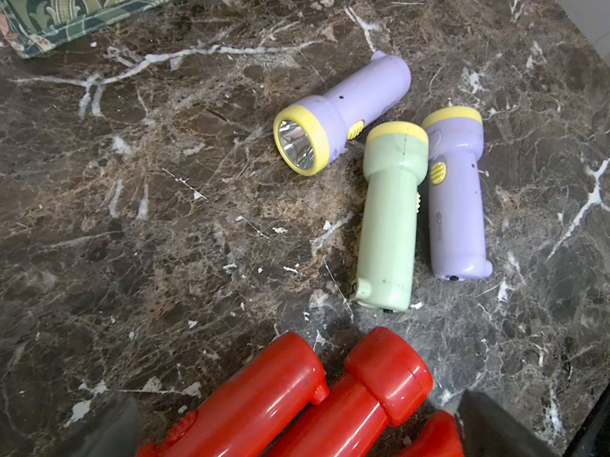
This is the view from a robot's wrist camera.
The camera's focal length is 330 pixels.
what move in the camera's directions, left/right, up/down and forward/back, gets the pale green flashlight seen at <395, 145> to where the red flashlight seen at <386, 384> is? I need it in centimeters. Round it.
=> left: 2 cm, down: 13 cm and back: 5 cm
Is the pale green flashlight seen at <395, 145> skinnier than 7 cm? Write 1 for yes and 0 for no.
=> 1
